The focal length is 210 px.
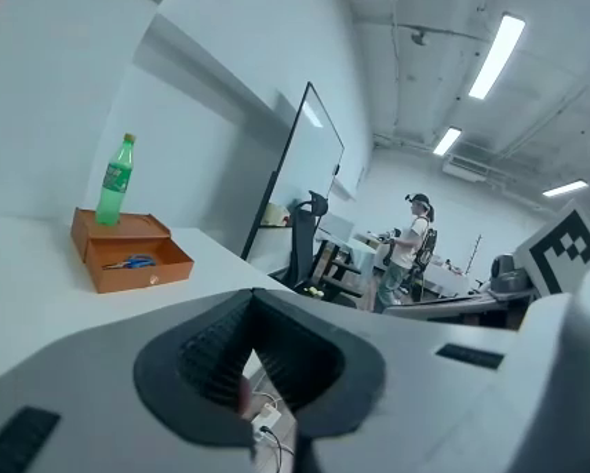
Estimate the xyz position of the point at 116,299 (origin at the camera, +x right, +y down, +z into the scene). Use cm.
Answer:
(-32.3, 14.0, 30.6)

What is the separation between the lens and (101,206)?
1.180 ft

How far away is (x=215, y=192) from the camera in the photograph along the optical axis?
1.117 metres

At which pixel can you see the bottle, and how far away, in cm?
(119, 182), 36.2 cm

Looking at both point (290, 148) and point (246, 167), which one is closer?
point (290, 148)

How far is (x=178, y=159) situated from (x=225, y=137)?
0.311 m

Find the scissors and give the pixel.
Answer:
[134, 265]

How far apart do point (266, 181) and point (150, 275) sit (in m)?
1.279

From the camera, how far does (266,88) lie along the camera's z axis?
89.2 centimetres

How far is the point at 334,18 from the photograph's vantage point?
115.9 cm

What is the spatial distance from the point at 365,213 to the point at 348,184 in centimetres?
181.3

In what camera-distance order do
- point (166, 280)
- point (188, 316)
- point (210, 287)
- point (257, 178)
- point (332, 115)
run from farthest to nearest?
point (332, 115), point (257, 178), point (210, 287), point (166, 280), point (188, 316)

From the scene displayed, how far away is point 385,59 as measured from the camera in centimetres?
202.8

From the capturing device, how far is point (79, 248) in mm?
327

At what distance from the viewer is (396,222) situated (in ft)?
16.264

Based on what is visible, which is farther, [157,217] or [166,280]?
[157,217]

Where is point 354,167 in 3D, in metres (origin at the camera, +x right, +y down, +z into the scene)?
(1.085, -1.167, 3.554)

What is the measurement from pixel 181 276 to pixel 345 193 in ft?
11.894

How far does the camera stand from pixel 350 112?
2.316 meters
